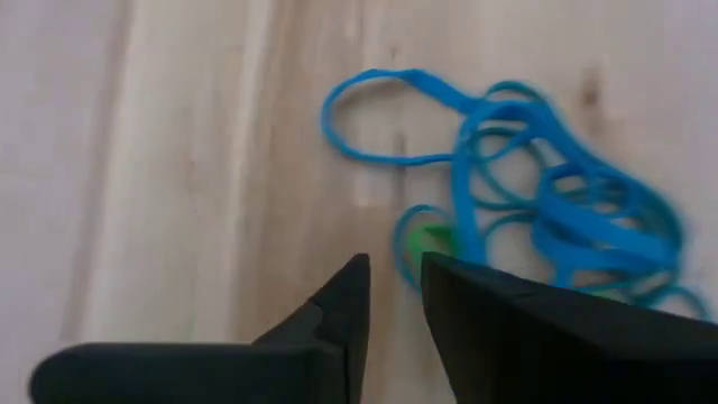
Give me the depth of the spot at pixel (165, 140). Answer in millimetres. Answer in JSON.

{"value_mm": 128}

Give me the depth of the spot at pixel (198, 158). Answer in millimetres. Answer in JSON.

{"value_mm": 127}

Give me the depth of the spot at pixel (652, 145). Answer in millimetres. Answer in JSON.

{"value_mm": 129}

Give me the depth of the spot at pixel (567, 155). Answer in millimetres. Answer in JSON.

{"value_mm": 123}

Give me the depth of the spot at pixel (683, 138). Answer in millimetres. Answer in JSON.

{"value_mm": 129}

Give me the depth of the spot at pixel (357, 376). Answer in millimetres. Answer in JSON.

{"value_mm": 84}

